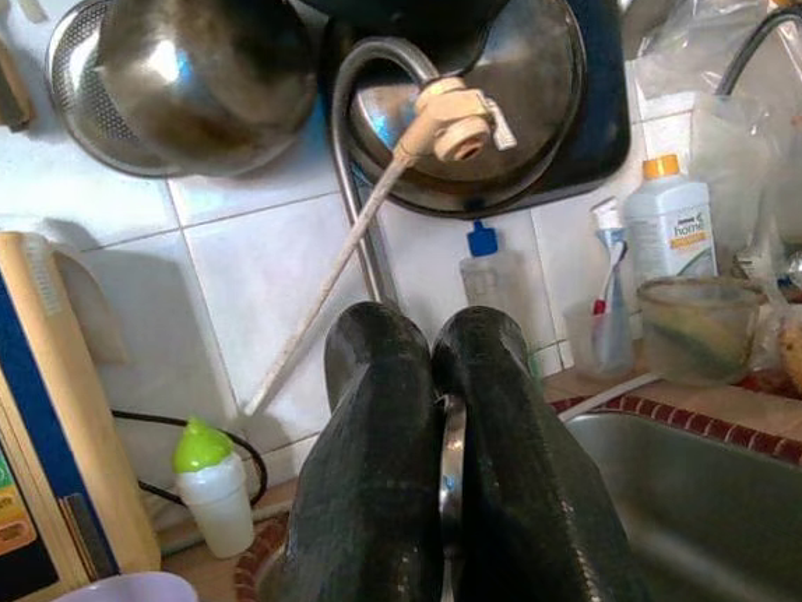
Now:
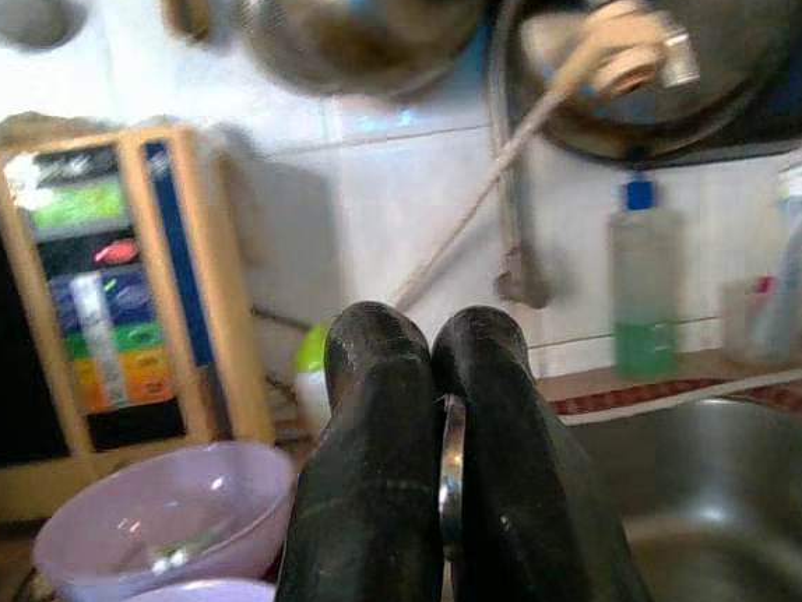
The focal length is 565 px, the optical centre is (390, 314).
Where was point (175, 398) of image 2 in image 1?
[39, 539]
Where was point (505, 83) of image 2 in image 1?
[349, 152]
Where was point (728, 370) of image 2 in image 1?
[585, 387]
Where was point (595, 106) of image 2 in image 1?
[434, 168]
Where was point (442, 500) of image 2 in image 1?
on the gripper
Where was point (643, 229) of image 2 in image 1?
[490, 272]
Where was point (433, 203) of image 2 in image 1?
[294, 273]
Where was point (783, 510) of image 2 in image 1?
[653, 504]
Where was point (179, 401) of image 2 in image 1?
[44, 541]
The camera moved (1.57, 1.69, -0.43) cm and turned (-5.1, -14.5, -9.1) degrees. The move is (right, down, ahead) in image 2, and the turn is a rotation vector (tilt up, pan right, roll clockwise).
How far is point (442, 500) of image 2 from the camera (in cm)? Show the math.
Same point in image 1: it moves with the camera, so can't triangulate
Depth ≈ 6.2 cm
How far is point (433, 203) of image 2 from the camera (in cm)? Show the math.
Same point in image 1: (294, 273)
Lens distortion: small
Corrected for the turn = (294, 273) rotated by (5.1, 14.5, 9.1) degrees = (449, 219)
Parallax in x = 449 - 433 = 16 px
Pixels from centre = 449 - 390 = 59 px
Depth = (focal length × move right - pixels from centre × move ahead) / parallax = (565 × 1.57 - 59 × (-0.43)) / 16 = (887.05 - (-25.37)) / 16 = 912.42 / 16 = 57.0 cm
